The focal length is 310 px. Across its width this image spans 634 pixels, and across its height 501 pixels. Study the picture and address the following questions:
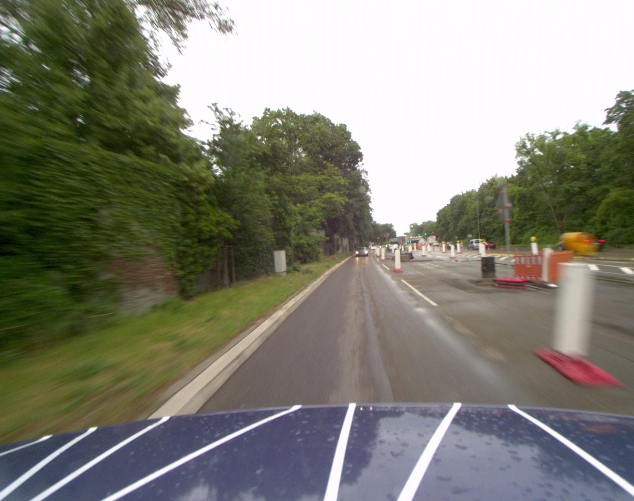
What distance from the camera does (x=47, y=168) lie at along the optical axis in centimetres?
742

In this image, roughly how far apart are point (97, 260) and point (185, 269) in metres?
2.75

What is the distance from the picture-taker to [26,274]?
705 centimetres

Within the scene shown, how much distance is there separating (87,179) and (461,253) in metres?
35.6

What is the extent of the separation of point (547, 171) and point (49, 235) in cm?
4267

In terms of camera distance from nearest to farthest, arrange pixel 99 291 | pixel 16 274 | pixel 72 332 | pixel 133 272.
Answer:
pixel 72 332, pixel 16 274, pixel 99 291, pixel 133 272

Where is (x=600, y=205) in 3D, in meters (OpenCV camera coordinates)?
(30.47, -4.80, 29.82)

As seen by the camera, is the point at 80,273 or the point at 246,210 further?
the point at 246,210

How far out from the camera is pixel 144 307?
882cm

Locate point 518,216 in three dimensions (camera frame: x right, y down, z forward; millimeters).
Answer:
(33379, -5577, 47259)

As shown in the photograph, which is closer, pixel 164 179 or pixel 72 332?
pixel 72 332

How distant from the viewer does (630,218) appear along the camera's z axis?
24760 millimetres

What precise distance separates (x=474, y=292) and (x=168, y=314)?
8888 millimetres

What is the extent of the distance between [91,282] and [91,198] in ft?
6.33

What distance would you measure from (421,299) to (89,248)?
28.3ft

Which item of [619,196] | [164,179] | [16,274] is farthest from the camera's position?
[619,196]

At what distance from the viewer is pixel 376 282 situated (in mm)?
13813

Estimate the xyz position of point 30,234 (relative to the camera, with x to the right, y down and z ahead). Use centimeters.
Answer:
(-587, -33, 725)

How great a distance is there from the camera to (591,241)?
2495 centimetres

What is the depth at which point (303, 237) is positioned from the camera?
88.2ft

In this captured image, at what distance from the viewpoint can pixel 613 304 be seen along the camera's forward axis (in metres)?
6.89

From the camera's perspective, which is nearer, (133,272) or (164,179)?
(133,272)

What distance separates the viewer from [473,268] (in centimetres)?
1788
